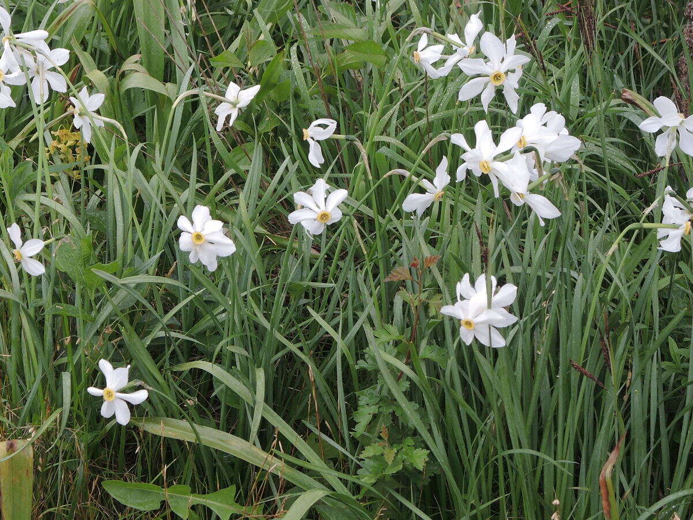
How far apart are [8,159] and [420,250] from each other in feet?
2.69

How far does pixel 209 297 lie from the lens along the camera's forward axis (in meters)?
1.89

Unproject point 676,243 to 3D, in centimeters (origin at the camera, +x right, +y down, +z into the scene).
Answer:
(52, -3, 167)

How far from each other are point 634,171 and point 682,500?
76cm

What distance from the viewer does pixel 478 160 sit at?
5.04 ft

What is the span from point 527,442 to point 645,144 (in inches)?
38.7

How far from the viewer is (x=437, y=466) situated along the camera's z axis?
170 cm

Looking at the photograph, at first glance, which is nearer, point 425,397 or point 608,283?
point 425,397

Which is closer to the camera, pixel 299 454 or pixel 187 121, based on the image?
pixel 299 454

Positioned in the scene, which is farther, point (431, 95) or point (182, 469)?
point (431, 95)

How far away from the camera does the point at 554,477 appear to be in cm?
167

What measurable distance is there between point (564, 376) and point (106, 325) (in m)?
0.79

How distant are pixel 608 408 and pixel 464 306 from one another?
313mm

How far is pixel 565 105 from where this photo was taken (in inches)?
88.5

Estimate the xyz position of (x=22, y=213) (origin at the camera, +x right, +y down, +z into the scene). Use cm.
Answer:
(-67, -10, 203)

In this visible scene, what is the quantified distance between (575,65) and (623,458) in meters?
0.94

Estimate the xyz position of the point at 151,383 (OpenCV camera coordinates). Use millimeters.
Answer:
(-343, 218, 1756)

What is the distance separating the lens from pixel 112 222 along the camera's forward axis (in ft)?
6.36

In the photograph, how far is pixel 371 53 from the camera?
82.7 inches

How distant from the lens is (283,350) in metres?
1.79

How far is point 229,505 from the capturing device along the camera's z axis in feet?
5.36
